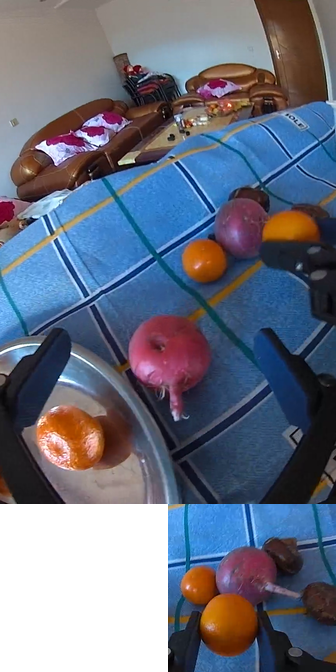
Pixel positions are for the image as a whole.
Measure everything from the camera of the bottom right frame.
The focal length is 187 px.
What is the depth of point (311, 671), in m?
0.062
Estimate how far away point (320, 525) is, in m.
0.192
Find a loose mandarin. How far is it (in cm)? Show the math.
Position in the image: (198, 585)
Opposite edges: (195, 566), (202, 605)
Size in pixels = sqrt((202 - 195)^2 + (605 - 566)^2) = 40 px
Actual size: about 3.7 cm
Distance = focal length * actual size / size in pixels = 187 * 3.7 / 40 = 17.3 cm
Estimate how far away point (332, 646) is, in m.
0.121
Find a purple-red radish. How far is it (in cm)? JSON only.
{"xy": [245, 575], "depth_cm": 14.2}
